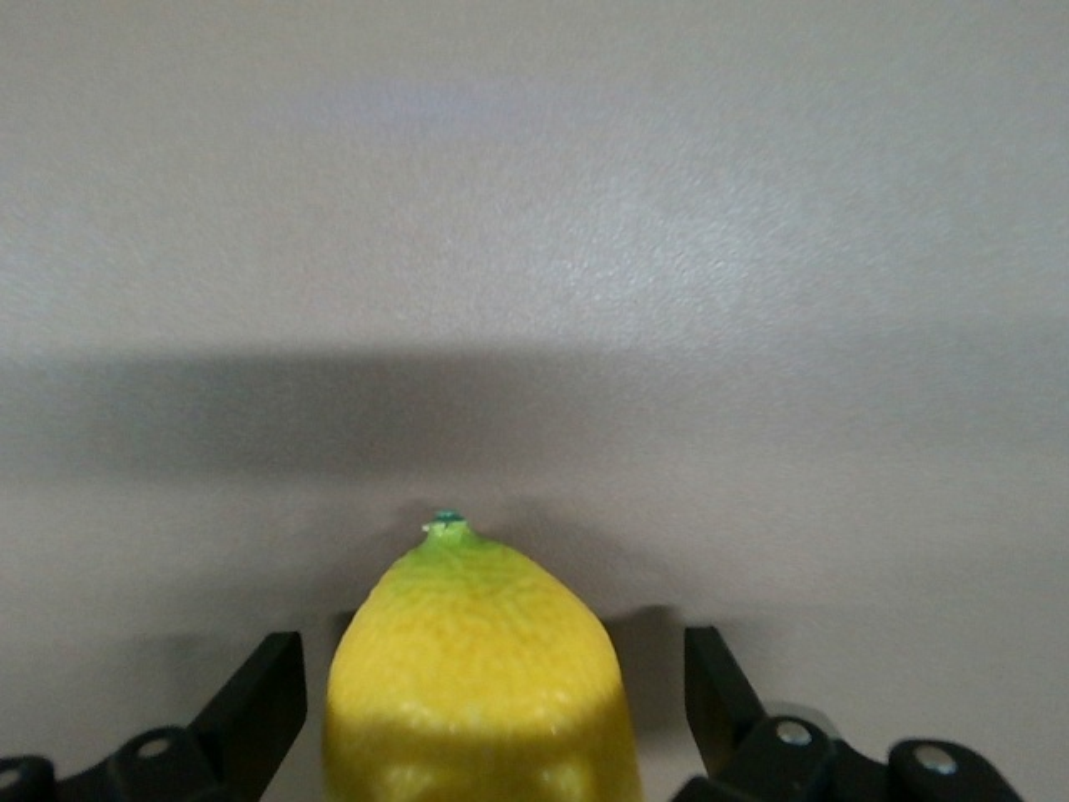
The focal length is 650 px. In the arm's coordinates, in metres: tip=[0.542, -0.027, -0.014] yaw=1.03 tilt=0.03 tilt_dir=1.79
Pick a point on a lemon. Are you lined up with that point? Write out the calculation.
Lemon: at (478, 682)
Spot straight below the gripper: (495, 639)
Offset right in the picture ≈ 0.000 m
Offset up in the picture ≈ 0.019 m (measured in the arm's xy plane; from this camera angle, the point appears below the landing spot)
Picture right, in the arm's axes = (cos(yaw), sin(yaw)) = (cos(1.03), sin(1.03)) = (0.515, 0.857)
Picture up, in the arm's axes = (-sin(yaw), cos(yaw)) = (-0.857, 0.515)
Move = offset right × picture right + offset up × picture up = 0.000 × (0.515, 0.857) + 0.019 × (-0.857, 0.515) = (-0.016, 0.010) m
Goal = tip + move = (0.542, -0.027) + (-0.016, 0.010) = (0.526, -0.017) m
Distance to move = √((-0.016)² + 0.010²) = 0.019 m
Lined up (within 0.02 m)? 0.019 < 0.02, so yes
